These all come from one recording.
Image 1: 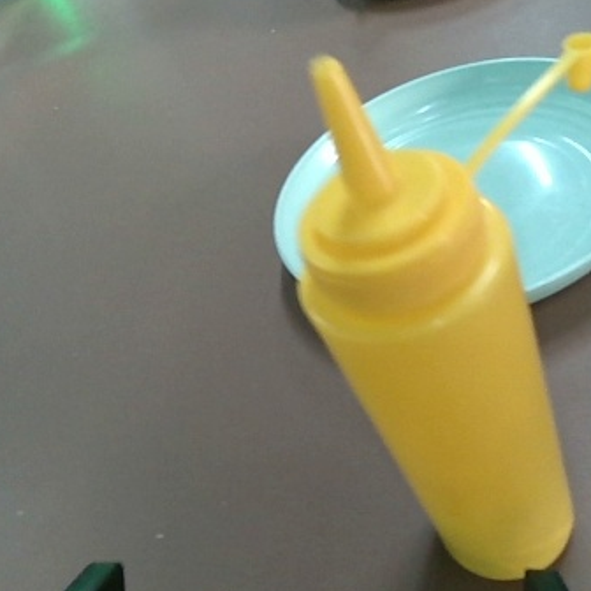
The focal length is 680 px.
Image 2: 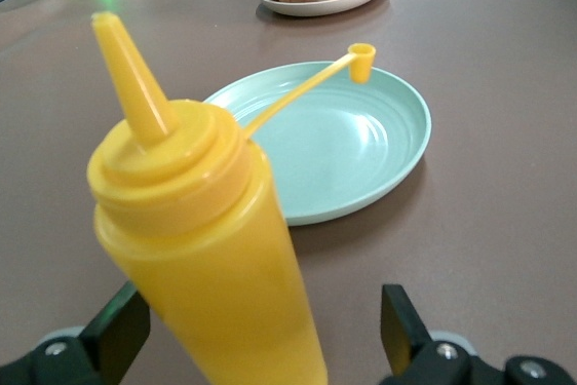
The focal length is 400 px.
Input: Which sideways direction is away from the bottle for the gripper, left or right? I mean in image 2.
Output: right
